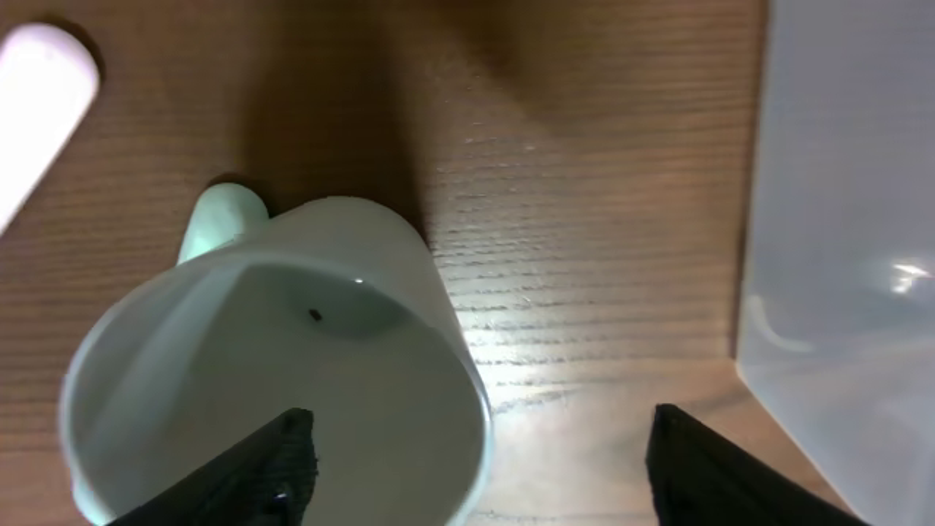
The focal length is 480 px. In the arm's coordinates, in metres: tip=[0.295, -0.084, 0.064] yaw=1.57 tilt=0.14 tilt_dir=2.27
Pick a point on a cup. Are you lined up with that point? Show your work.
Cup: pixel (279, 367)
Going straight down, the gripper lands at: (466, 432)
Error right in the picture ≈ -0.052 m
Error up in the picture ≈ -0.015 m, after correcting for the viewing angle (in raw pixels, the point is above the landing spot)
Picture right, in the arm's axes = (cos(yaw), sin(yaw)) = (cos(1.57), sin(1.57)) = (0.001, 1.000)
Picture up, in the arm's axes = (-sin(yaw), cos(yaw)) = (-1.000, 0.001)
Move = error right · picture right + error up · picture up = -0.052 · (0.001, 1.000) + (-0.015) · (-1.000, 0.001) = (0.015, -0.052) m
Target = tip + move = (0.295, -0.084) + (0.015, -0.052) = (0.310, -0.136) m
Distance to move = √(0.015² + (-0.052)²) = 0.054 m
Lined up (within 0.02 m)? 0.054 ≥ 0.02, so no
